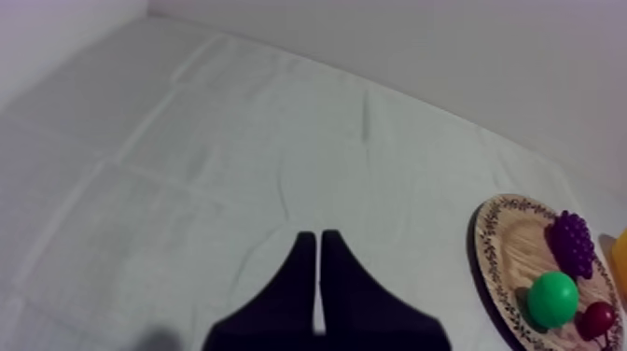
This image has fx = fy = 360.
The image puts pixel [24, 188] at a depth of 30.5 cm.
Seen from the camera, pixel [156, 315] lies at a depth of 26.4 cm.
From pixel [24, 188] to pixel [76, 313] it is 17.0 cm.
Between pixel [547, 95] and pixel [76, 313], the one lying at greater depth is pixel [547, 95].
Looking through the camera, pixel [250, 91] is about 52.8 cm away.
